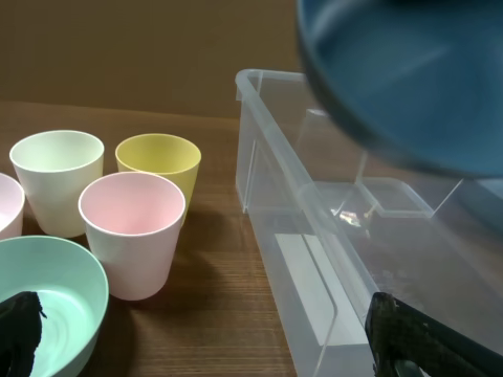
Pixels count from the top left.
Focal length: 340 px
### The green bowl near (39, 263) is to the right of the end effector, true?
No.

### Need depth of the yellow cup near (159, 153) from the camera. I need it in mm.
340 mm.

### Left/right offset of the yellow cup near (159, 153) with respect to the end effector? I need it in mm.
46 mm left.

